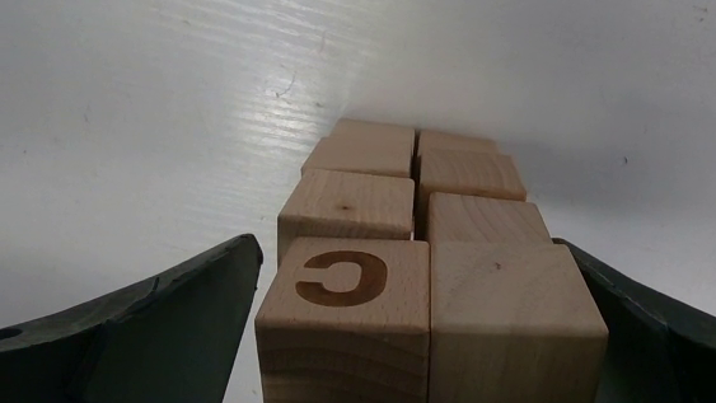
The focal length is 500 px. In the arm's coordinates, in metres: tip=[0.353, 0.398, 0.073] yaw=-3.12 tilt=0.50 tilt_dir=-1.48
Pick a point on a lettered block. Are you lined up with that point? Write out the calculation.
Lettered block: at (332, 204)
Where the gripper would land: (399, 249)
Gap right in the picture ≈ -0.013 m
Gap up in the picture ≈ 0.026 m
Picture right, in the arm's axes = (cos(yaw), sin(yaw)) = (cos(-3.12), sin(-3.12)) = (-1.000, -0.022)
Picture up, in the arm's axes = (-sin(yaw), cos(yaw)) = (0.022, -1.000)
Move = gap right · picture right + gap up · picture up = -0.013 · (-1.000, -0.022) + 0.026 · (0.022, -1.000) = (0.014, -0.026) m
Goal = tip + move = (0.353, 0.398) + (0.014, -0.026) = (0.367, 0.372) m
Length of the move = √(0.014² + (-0.026)²) = 0.030 m
Lined up (within 0.02 m)? 0.030 ≥ 0.02, so no
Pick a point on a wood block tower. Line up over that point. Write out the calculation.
Wood block tower: at (436, 324)
Where the gripper would land: (399, 249)
Gap right in the picture ≈ 0.011 m
Gap up in the picture ≈ 0.020 m (measured in the arm's xy plane; from this camera angle, the point appears below the landing spot)
Picture right, in the arm's axes = (cos(yaw), sin(yaw)) = (cos(-3.12), sin(-3.12)) = (-1.000, -0.022)
Picture up, in the arm's axes = (-sin(yaw), cos(yaw)) = (0.022, -1.000)
Move = gap right · picture right + gap up · picture up = 0.011 · (-1.000, -0.022) + 0.020 · (0.022, -1.000) = (-0.011, -0.020) m
Goal = tip + move = (0.353, 0.398) + (-0.011, -0.020) = (0.342, 0.378) m
Length of the move = √((-0.011)² + (-0.020)²) = 0.023 m
Lined up already (within 0.02 m)? 0.023 ≥ 0.02, so no
